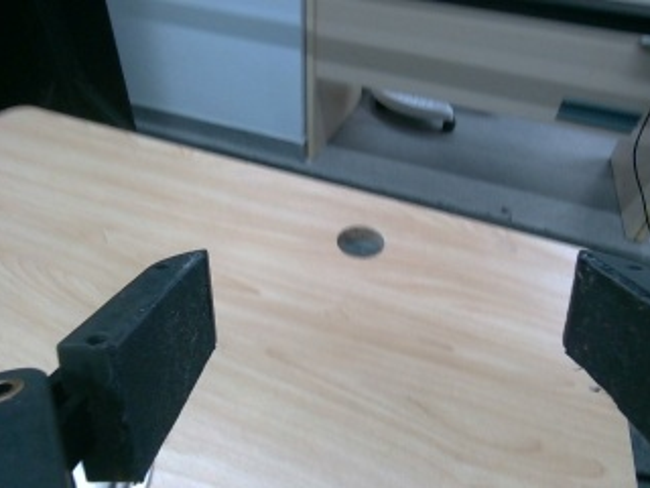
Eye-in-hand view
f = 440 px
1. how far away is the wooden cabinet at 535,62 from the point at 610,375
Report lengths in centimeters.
135.2 centimeters.
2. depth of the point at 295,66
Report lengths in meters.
1.436 meters.
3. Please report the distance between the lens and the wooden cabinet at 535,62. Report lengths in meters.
1.200 meters.
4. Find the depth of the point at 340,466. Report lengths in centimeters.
29.1 centimeters.
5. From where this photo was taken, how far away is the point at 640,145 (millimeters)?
1237 millimeters.
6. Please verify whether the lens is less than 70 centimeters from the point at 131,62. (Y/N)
N.
